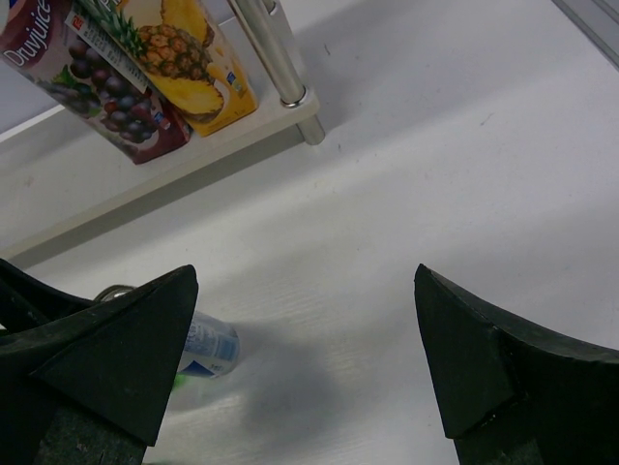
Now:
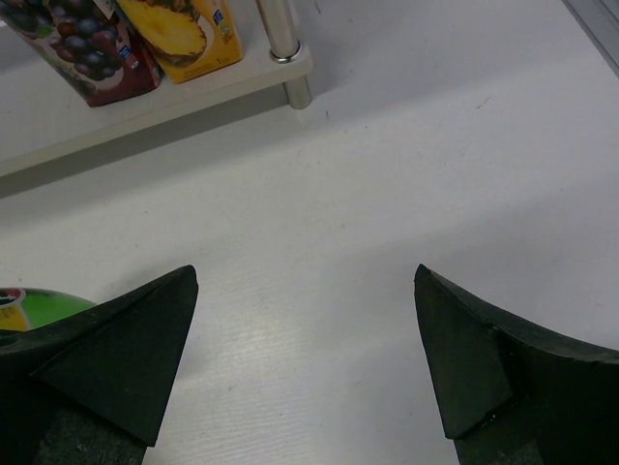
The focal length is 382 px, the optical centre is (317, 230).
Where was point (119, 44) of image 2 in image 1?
[153, 111]
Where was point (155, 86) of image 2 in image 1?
[186, 141]
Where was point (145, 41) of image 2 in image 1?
[174, 106]
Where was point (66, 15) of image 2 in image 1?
[109, 96]
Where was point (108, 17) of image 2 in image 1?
[143, 92]
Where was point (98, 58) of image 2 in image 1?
[137, 125]
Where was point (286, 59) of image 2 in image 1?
[295, 104]
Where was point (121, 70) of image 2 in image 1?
[156, 132]
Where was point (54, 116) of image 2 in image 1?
[108, 176]
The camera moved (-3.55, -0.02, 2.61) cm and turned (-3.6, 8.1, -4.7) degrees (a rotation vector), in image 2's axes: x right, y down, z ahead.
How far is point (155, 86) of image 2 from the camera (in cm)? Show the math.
Same point in image 1: (186, 141)
Lens distortion: small
Without the rotation = (186, 141) rotated by (3.6, -8.1, 4.7) degrees = (129, 95)
Disparity in x = 129 - 155 = -26 px
Pixels from centre = 129 - 317 = -188 px
Depth = (focal length · move right - pixels from centre · move ahead) / disparity = (382 · (-3.55) - (-188) · 2.61) / (-26) = (-1356.1 - (-490.68)) / (-26) = -865.42 / (-26) = 33.3 cm
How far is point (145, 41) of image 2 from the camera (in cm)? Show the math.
Same point in image 1: (174, 106)
Lens distortion: small
Without the rotation = (174, 106) rotated by (3.6, -8.1, 4.7) degrees = (117, 55)
Disparity in x = 117 - 145 = -28 px
Pixels from centre = 117 - 317 = -200 px
Depth = (focal length · move right - pixels from centre · move ahead) / disparity = (382 · (-3.55) - (-200) · 2.61) / (-28) = (-1356.1 - (-522)) / (-28) = -834.1 / (-28) = 29.8 cm
